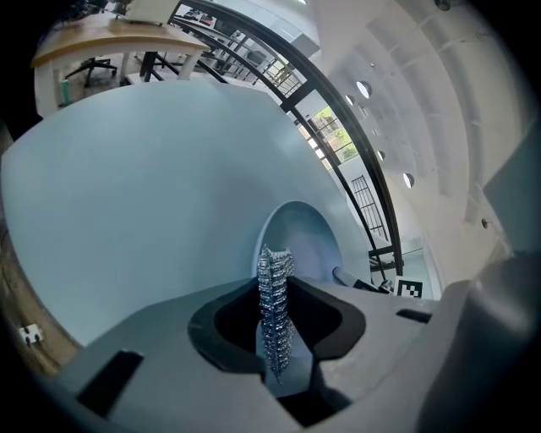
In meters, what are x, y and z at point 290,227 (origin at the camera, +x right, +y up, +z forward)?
(0.032, -0.021, 0.217)

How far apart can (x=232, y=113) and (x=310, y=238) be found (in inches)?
12.40

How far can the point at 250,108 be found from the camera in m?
0.292

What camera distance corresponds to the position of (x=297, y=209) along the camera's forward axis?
223 mm

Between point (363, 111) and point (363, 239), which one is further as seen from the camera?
point (363, 111)

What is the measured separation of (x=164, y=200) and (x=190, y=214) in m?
0.030

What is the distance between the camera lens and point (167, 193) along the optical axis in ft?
0.351

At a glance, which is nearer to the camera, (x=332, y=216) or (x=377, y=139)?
(x=332, y=216)

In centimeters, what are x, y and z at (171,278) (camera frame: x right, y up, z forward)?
(-8.7, -5.5, 8.7)

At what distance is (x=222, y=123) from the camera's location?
0.642 ft

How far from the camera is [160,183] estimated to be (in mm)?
103

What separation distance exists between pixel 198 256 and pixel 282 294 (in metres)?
0.086

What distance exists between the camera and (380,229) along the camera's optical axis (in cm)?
397.2

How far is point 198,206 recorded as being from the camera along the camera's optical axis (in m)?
0.127

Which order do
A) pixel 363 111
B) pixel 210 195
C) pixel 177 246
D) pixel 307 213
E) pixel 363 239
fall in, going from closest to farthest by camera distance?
pixel 177 246 → pixel 210 195 → pixel 307 213 → pixel 363 239 → pixel 363 111

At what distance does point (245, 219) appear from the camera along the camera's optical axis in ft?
0.545

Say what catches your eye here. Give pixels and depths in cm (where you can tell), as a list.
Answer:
- flat silvery mesh scrubber (273, 304)
- plate (303, 241): 23.8 cm

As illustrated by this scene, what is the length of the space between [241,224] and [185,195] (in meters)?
0.074
